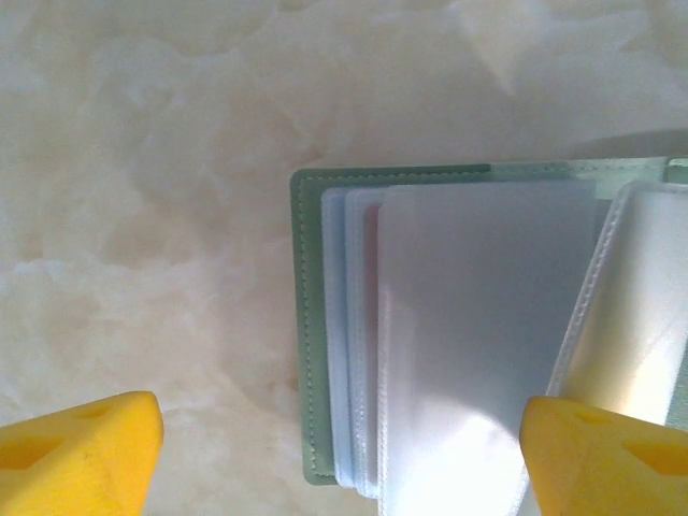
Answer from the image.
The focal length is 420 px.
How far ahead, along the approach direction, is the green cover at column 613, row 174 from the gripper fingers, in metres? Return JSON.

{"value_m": 0.045}

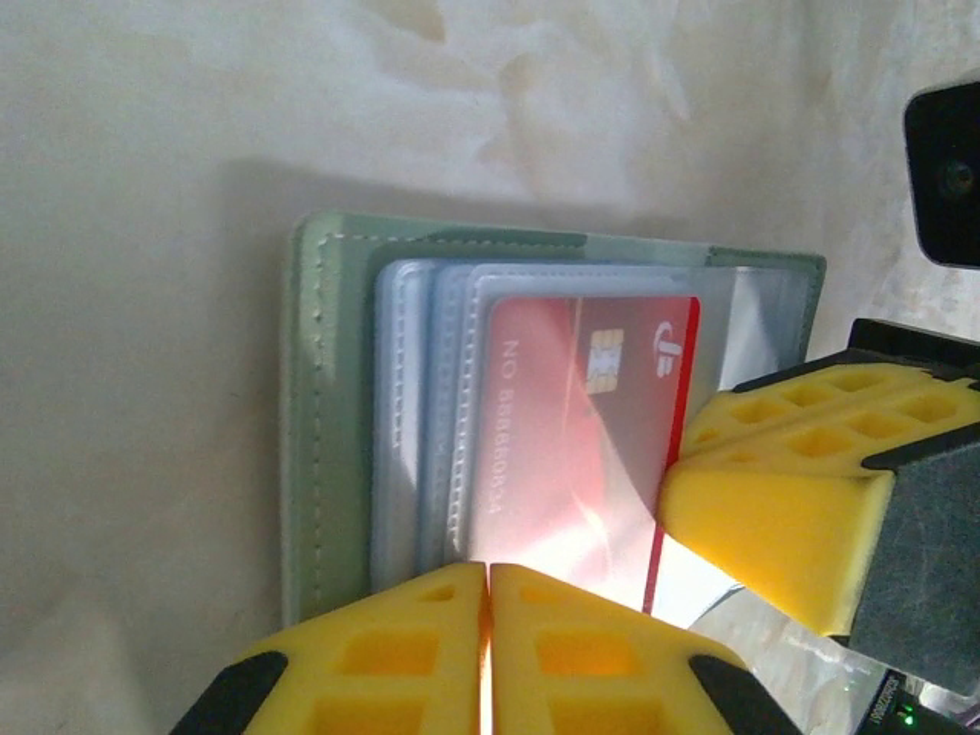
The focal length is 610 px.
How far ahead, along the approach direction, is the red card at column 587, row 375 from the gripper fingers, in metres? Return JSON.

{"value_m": 0.020}

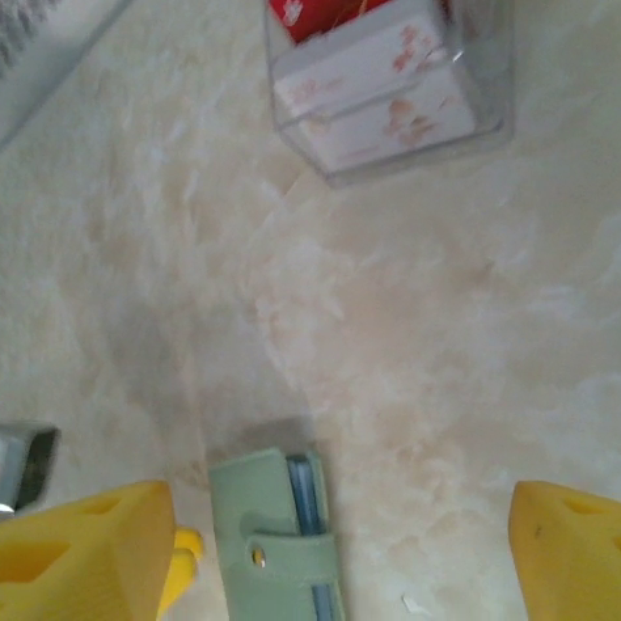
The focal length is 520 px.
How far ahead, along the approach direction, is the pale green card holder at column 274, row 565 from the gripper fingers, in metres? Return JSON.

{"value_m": 0.109}

